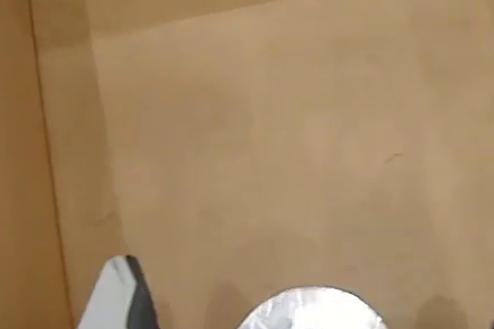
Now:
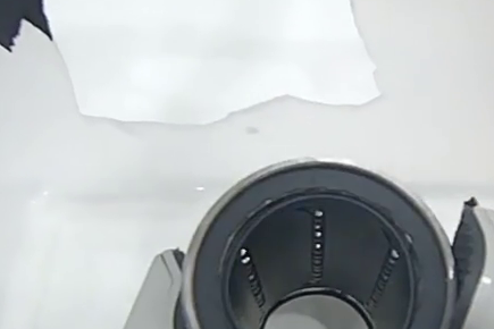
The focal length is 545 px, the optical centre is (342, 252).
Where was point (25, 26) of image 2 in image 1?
out of view
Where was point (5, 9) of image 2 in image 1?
out of view
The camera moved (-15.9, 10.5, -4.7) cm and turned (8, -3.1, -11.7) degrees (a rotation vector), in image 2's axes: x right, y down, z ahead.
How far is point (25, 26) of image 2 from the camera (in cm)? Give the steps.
Match in image 1: out of view, so can't triangulate
Depth ≈ 11.6 cm
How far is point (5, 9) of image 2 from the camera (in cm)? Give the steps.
Match in image 1: out of view, so can't triangulate
Depth ≈ 11.2 cm
